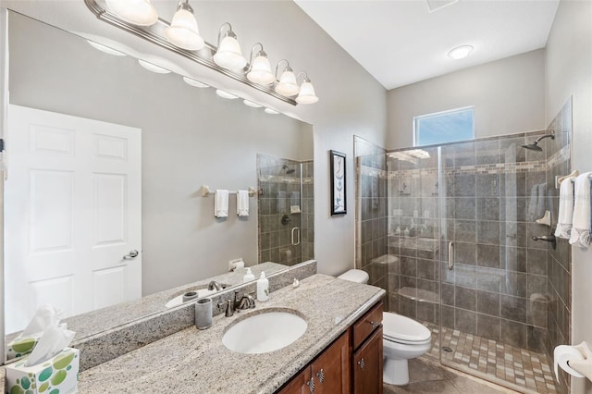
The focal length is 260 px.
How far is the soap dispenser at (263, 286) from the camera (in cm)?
144.6
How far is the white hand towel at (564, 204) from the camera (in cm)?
137.8
